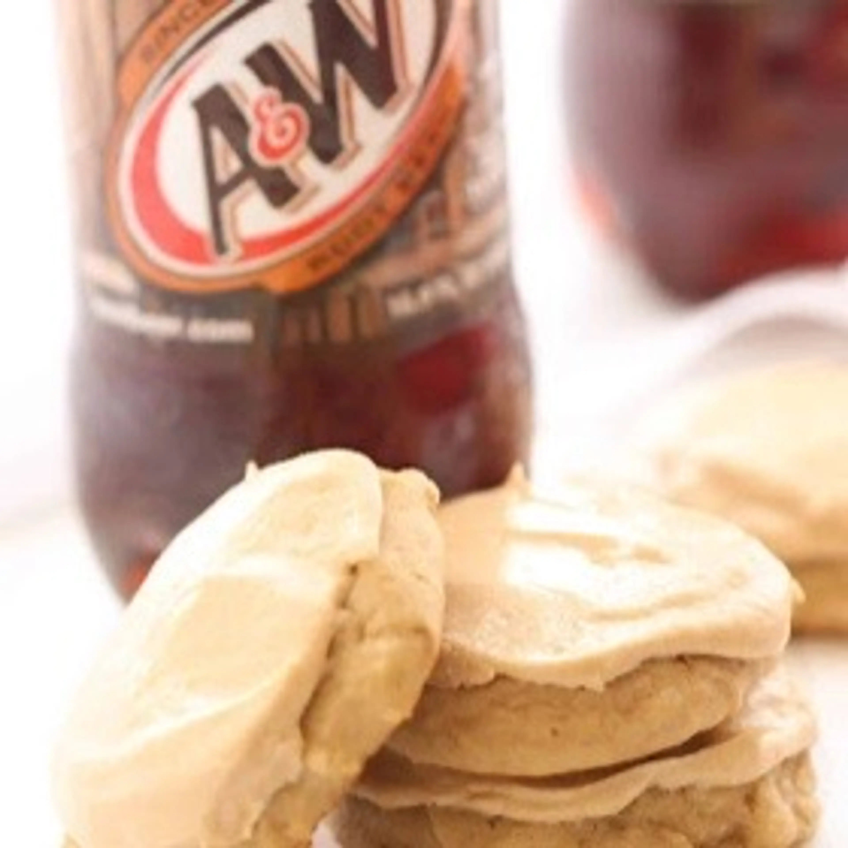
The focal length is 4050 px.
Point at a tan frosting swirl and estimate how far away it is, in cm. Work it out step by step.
Pixel: (599, 587)
Endpoints: (449, 584), (795, 589)
Size in pixels = sqrt((795 - 449)^2 + (589 - 584)^2) = 346 px
Physical size: about 4.9 cm
Depth = focal length * physical size / size in pixels = 4050 * 4.9 / 346 = 57.4 cm
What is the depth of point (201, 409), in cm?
63.2
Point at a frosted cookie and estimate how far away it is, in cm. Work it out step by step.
Pixel: (611, 786)
Endpoints: (357, 796), (815, 735)
Size in pixels = sqrt((815 - 357)^2 + (796 - 735)^2) = 462 px
Physical size: about 6.4 cm
Depth = focal length * physical size / size in pixels = 4050 * 6.4 / 462 = 56.1 cm
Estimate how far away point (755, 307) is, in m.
0.761
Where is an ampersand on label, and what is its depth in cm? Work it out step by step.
Pixel: (278, 128)
Endpoints: (272, 88), (282, 161)
Size in pixels = sqrt((282 - 272)^2 + (161 - 88)^2) = 74 px
Physical size: about 1.1 cm
Depth = focal length * physical size / size in pixels = 4050 * 1.1 / 74 = 60.2 cm
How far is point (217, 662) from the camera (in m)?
0.544
